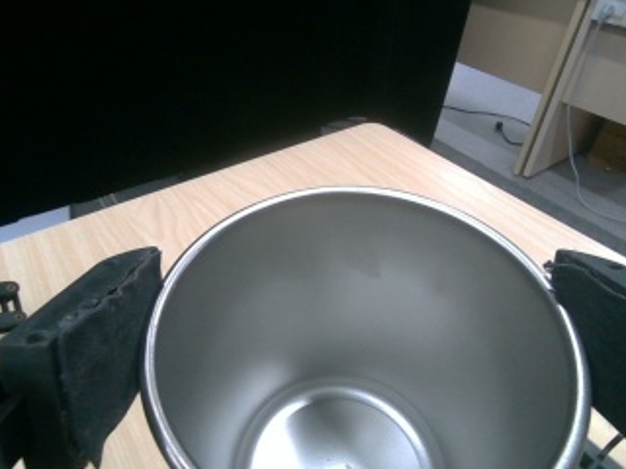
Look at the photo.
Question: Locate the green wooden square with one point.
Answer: no green wooden square in view

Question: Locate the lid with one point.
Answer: can't see any lid

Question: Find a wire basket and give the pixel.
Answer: can't see any wire basket

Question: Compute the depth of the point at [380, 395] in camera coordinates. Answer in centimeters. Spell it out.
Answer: twelve centimetres

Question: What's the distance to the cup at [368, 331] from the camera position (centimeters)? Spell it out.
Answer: twelve centimetres

